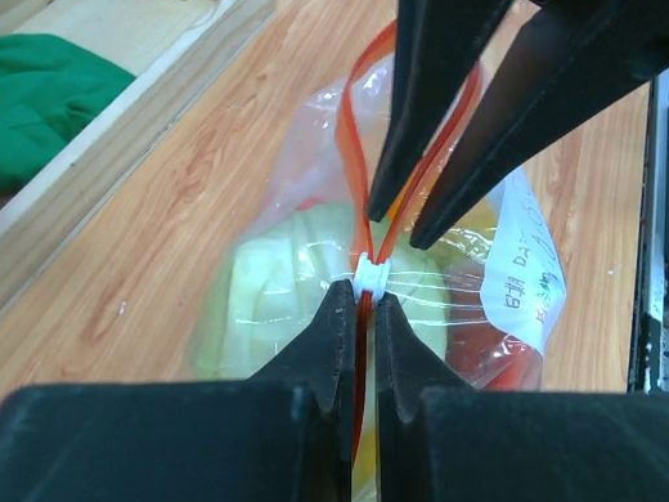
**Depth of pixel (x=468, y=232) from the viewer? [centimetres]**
From the lens, pixel (x=468, y=232) is about 16.7 centimetres away.

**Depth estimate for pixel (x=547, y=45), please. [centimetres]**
From the viewpoint of this photo, pixel (x=547, y=45) is 10.1 centimetres away.

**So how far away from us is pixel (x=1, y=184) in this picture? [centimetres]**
Pixel (x=1, y=184) sits 38.2 centimetres from the camera.

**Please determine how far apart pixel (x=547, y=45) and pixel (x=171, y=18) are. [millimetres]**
The distance from pixel (x=547, y=45) to pixel (x=171, y=18) is 530 millimetres.

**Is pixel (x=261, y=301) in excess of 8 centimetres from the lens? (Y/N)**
Y.

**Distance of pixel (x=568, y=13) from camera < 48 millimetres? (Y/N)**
N.

